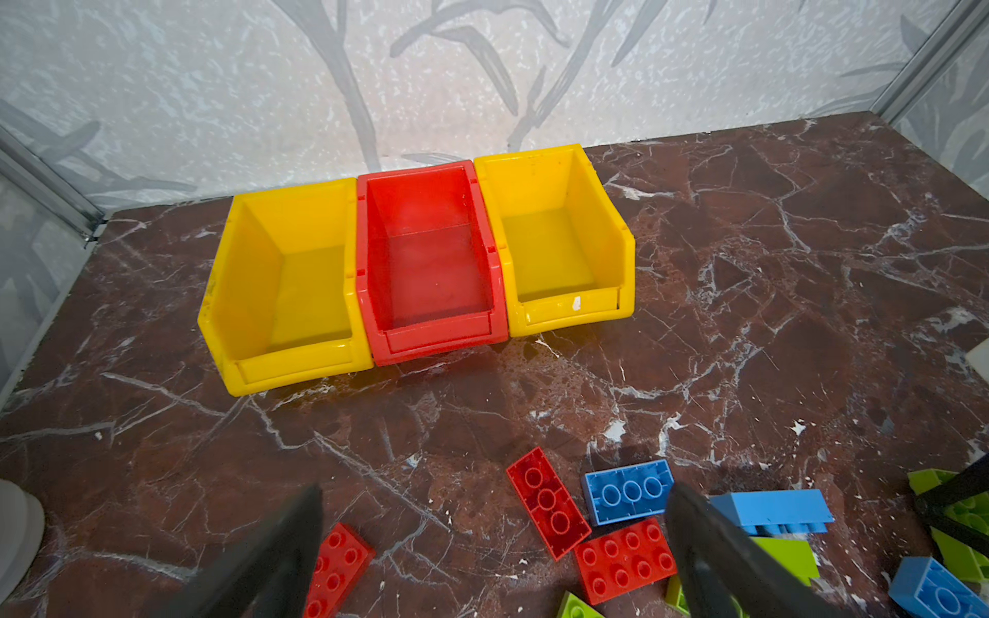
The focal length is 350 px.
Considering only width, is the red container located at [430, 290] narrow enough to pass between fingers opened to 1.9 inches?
No.
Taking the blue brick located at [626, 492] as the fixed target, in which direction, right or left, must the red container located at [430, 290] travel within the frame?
Right.
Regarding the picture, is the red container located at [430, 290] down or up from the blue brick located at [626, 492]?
Up.
